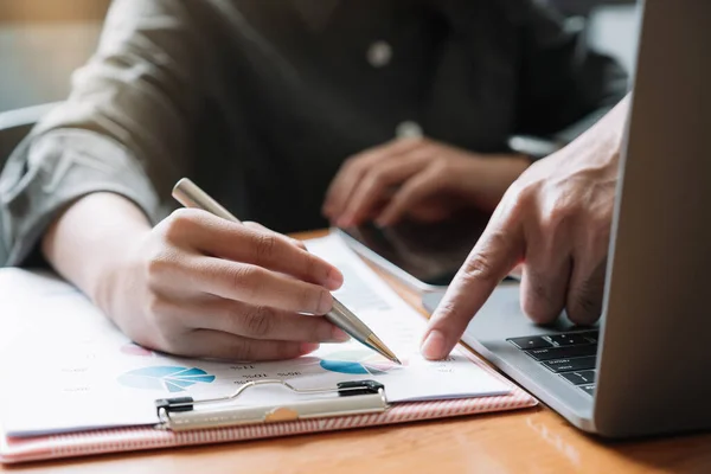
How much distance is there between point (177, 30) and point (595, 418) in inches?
31.2

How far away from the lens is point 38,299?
0.66m

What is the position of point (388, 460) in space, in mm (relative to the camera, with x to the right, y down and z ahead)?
(17, 115, 419)

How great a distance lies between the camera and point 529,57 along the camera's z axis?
1342 millimetres

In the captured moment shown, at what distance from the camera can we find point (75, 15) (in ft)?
4.48

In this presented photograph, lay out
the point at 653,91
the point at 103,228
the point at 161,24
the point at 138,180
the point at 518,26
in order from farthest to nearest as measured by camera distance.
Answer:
1. the point at 518,26
2. the point at 161,24
3. the point at 138,180
4. the point at 103,228
5. the point at 653,91

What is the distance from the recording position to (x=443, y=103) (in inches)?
49.7

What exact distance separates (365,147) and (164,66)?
0.33 metres

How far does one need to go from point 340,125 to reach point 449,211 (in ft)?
0.80

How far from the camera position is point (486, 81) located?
4.19 feet

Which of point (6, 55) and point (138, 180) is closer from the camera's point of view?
point (138, 180)

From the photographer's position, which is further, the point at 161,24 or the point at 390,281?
the point at 161,24

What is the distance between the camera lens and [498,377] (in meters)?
0.51

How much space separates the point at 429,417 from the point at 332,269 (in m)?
0.12

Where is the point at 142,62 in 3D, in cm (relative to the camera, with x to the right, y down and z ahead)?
(-25, -20, 96)

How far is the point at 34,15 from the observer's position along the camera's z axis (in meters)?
1.32

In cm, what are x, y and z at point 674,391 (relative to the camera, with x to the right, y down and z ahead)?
(17, 8, 43)

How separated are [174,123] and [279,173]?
0.23 meters

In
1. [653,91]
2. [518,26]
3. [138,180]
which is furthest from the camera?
[518,26]

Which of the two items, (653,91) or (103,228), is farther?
(103,228)

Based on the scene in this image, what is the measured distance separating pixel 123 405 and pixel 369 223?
531 millimetres

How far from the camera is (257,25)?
1.14 m

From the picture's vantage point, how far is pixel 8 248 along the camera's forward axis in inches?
30.8
